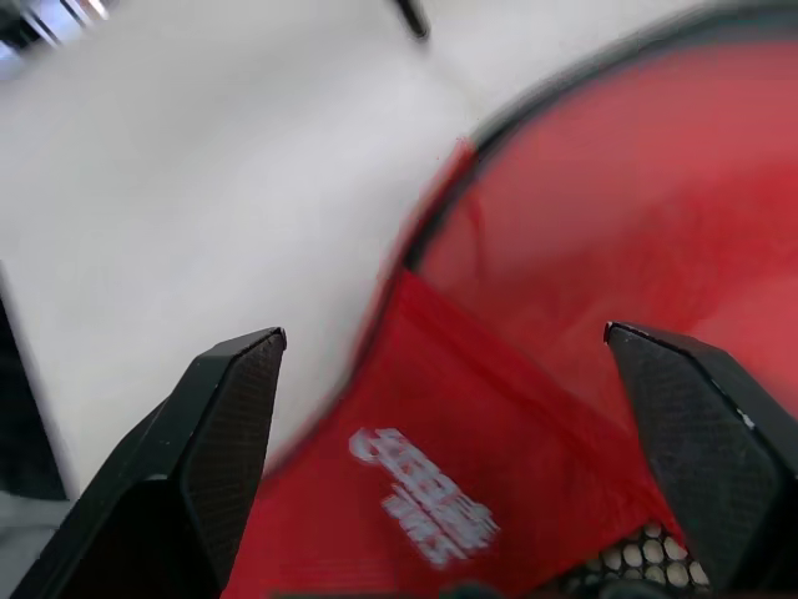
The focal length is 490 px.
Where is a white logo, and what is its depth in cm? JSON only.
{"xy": [450, 527], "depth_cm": 11.5}
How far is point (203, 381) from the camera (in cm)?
7.3
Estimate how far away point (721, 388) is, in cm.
6.8
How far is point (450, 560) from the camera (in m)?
0.112
